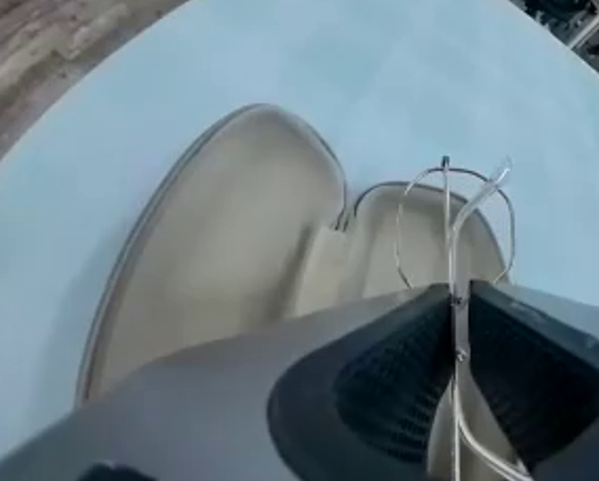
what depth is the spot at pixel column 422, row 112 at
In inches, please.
The spot at pixel column 422, row 112 lies at roughly 9.3 inches from the camera.

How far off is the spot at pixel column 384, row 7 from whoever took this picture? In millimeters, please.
The spot at pixel column 384, row 7 is at a depth of 277 millimeters.

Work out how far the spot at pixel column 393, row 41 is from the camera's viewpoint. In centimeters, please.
The spot at pixel column 393, row 41 appears at a camera distance of 26.1 centimeters.

